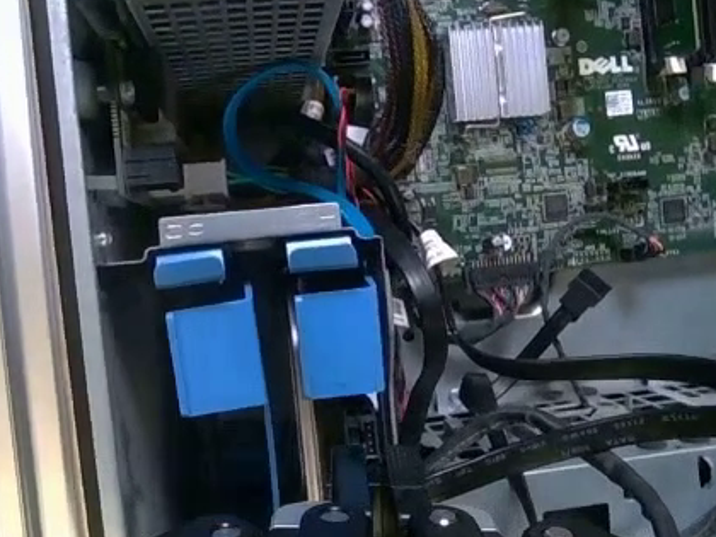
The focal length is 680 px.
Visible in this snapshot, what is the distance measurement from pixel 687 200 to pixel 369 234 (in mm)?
193

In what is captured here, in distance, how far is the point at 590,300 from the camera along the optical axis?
28.9 centimetres

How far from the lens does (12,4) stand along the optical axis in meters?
0.30

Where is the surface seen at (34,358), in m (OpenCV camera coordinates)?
(-0.150, 0.042, 0.305)

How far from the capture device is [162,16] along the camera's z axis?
0.16m

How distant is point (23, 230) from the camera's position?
304 mm

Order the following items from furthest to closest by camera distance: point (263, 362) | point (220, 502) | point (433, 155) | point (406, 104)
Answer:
point (433, 155)
point (220, 502)
point (406, 104)
point (263, 362)

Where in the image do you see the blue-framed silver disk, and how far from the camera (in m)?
[336,334], 0.165 m

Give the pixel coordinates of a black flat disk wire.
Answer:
(594, 367)

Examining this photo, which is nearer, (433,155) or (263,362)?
(263,362)

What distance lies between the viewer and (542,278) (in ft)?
1.01

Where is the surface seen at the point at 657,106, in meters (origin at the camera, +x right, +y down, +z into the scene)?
(0.139, -0.076, 0.321)

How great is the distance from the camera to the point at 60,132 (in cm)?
14.2

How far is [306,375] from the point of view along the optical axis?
0.16 meters

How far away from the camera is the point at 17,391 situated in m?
0.30

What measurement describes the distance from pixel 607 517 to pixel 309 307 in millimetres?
146

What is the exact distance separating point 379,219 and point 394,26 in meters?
0.07

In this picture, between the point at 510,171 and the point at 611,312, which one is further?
the point at 611,312

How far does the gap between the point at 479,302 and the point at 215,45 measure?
172 mm
